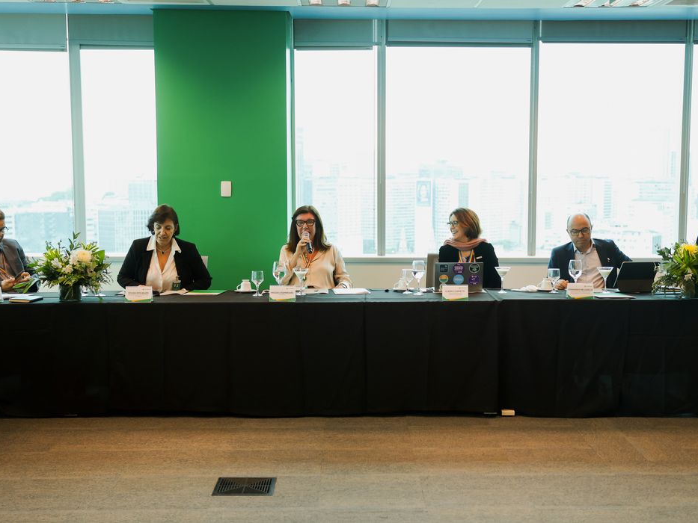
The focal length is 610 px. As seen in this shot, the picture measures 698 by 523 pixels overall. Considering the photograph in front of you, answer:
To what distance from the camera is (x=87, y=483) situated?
9.52 feet

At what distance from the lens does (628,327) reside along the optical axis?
3622mm

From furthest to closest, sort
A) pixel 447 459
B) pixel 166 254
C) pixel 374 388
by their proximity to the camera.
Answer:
pixel 166 254 > pixel 374 388 > pixel 447 459

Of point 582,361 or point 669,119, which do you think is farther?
point 669,119

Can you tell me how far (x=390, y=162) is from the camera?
21.4ft

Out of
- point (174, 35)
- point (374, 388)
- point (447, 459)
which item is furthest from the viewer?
point (174, 35)

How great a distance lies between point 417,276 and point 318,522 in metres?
1.82

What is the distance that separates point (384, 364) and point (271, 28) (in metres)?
3.58

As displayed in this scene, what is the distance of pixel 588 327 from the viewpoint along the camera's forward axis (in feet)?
11.9

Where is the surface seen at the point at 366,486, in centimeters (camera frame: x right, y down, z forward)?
(8, 105, 283)

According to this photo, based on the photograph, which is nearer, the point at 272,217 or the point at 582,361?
the point at 582,361

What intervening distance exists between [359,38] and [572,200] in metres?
2.85

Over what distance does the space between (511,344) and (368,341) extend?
0.87 m

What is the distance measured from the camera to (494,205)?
21.4ft

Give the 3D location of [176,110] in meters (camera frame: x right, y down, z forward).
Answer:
(-1.63, -1.43, 5.82)

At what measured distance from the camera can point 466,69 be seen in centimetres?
642

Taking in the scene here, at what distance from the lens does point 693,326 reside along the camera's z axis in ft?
11.9

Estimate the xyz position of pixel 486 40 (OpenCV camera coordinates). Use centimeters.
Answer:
(144, -231, 629)

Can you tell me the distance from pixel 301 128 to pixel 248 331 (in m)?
3.34

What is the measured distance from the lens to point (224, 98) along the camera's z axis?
5794 mm

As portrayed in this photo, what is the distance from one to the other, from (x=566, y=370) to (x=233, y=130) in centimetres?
378

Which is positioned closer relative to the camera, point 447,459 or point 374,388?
point 447,459

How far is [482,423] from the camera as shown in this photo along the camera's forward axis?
3633 mm
